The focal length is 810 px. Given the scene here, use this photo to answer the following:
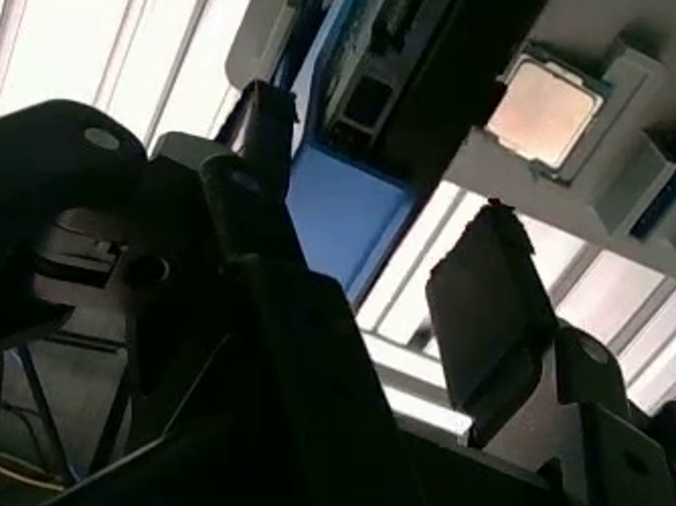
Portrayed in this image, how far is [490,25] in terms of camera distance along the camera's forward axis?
124 millimetres

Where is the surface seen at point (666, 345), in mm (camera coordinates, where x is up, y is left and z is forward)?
(-41, -146, 358)

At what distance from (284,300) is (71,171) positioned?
30 millimetres

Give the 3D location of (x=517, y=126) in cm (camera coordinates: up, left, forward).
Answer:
(4.4, -6.3, 28.2)

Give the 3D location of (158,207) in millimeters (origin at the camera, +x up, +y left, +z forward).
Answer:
(6, 23, 103)

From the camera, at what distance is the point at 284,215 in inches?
4.32

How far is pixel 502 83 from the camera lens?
13.0cm

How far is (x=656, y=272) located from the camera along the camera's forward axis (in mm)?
335

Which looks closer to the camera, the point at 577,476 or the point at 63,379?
the point at 577,476

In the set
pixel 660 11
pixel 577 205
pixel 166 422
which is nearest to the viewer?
pixel 166 422

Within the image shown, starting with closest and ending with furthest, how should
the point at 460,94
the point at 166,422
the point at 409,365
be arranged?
the point at 166,422 < the point at 460,94 < the point at 409,365

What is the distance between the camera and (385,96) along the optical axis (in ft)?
0.43

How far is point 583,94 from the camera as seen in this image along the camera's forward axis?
0.27 m

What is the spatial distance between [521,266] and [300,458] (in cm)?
7.5

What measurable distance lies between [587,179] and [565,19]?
61mm

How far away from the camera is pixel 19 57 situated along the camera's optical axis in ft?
0.95

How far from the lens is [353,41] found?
0.14 meters

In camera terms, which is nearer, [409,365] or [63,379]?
[409,365]

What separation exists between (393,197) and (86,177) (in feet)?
0.18

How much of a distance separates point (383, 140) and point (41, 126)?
2.24 inches

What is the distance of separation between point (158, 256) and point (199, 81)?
0.20 meters

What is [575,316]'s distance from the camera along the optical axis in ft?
1.15

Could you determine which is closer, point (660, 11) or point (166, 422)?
point (166, 422)
